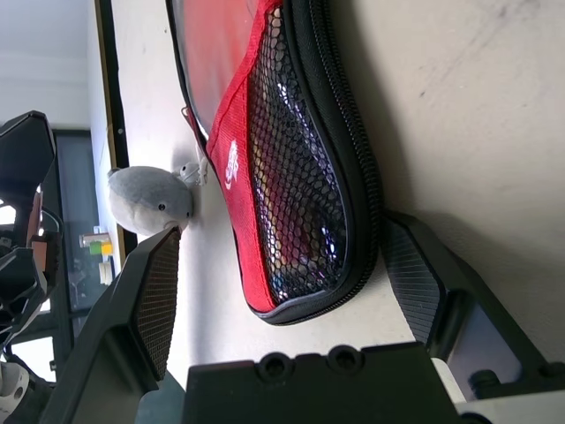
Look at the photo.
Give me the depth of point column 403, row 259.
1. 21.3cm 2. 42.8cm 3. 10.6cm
3. 10.6cm
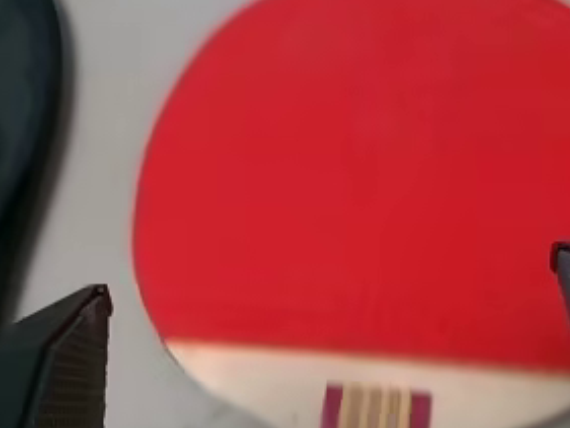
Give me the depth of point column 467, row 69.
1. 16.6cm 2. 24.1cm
2. 24.1cm
